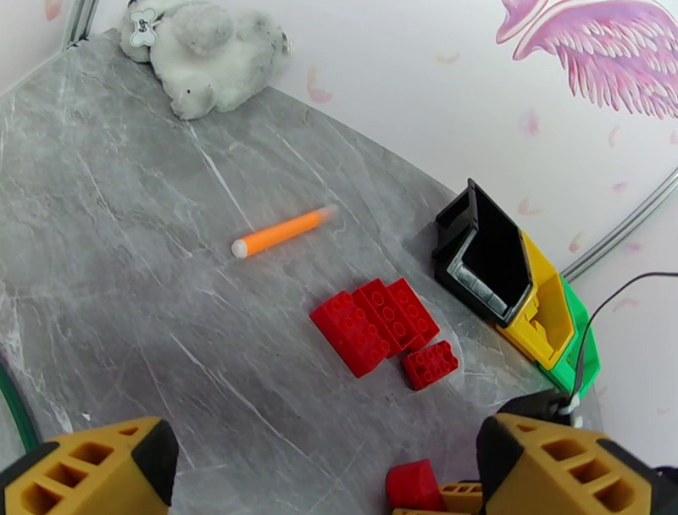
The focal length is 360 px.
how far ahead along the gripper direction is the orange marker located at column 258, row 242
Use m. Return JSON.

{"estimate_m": 0.199}

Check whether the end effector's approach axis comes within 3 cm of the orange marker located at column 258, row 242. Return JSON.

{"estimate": false}

